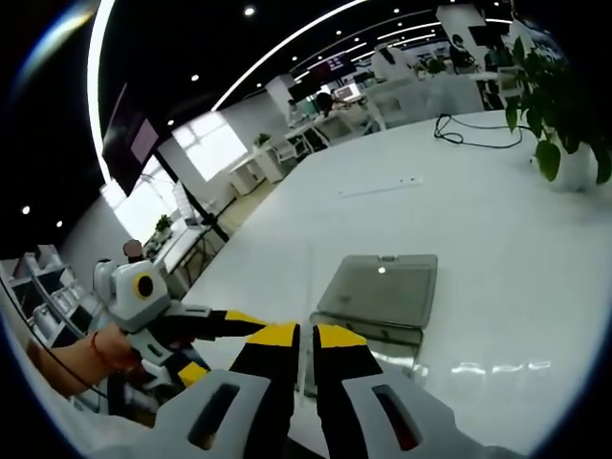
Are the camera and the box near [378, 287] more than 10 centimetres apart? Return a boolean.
True
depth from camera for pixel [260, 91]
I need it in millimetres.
About 5307 millimetres.
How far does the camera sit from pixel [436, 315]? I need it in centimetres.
About 21.2 centimetres.
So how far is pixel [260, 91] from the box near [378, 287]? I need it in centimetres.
About 710.0 centimetres.
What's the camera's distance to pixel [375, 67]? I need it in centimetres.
About 149.6 centimetres.
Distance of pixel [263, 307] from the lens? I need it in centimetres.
About 40.5 centimetres.
